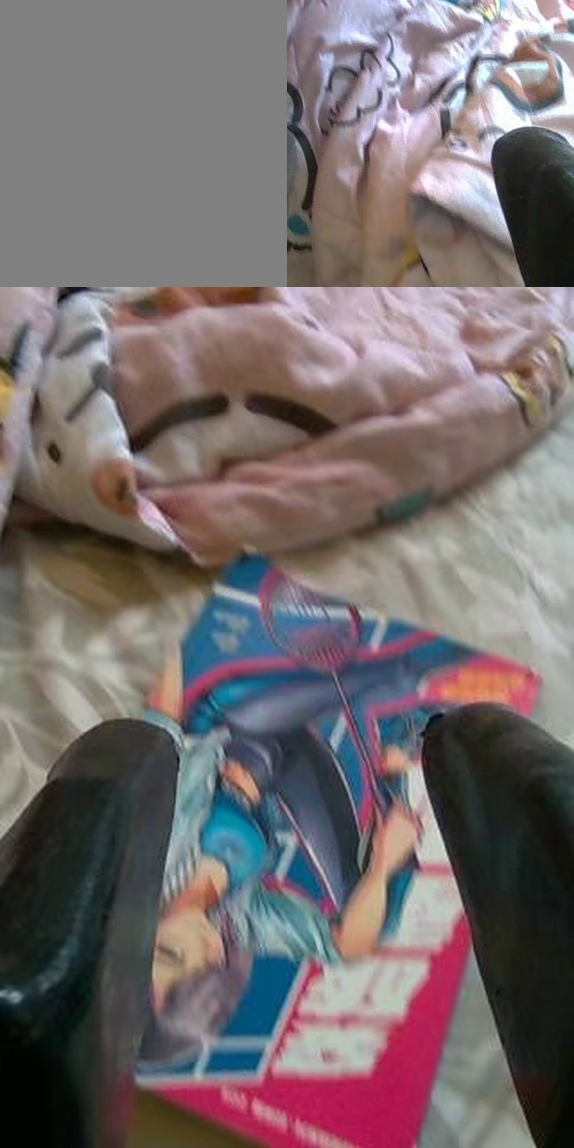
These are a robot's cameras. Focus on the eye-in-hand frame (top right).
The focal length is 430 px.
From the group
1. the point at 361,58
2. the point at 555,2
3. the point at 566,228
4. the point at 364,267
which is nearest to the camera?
the point at 566,228

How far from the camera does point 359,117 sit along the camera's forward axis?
35.2 cm

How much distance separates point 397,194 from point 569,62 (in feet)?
0.585

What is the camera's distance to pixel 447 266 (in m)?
0.290

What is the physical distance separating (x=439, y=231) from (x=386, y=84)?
0.144m

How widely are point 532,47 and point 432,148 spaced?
0.376 feet

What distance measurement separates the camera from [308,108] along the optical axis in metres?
0.356

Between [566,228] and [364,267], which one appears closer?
[566,228]

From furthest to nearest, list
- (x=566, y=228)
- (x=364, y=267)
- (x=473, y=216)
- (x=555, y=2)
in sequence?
1. (x=555, y=2)
2. (x=364, y=267)
3. (x=473, y=216)
4. (x=566, y=228)

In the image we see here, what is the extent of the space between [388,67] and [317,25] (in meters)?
0.074

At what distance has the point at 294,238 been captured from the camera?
37.8cm

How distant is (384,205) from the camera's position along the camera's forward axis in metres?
0.314

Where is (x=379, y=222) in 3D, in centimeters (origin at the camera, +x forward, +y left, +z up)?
(31.2, 3.8, -5.9)

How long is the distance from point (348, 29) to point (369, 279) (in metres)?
0.214

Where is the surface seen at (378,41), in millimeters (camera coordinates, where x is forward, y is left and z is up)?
(378, 48, 93)

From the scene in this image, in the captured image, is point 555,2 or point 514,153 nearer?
point 514,153

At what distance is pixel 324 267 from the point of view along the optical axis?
35.3 centimetres

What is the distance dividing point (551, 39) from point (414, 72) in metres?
0.118

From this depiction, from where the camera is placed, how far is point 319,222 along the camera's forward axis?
0.350 metres

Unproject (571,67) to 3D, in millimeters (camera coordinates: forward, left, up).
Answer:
(359, -113, 62)

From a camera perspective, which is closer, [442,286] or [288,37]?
[442,286]

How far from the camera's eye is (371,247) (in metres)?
0.316

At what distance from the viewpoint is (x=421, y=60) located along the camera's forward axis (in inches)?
15.34
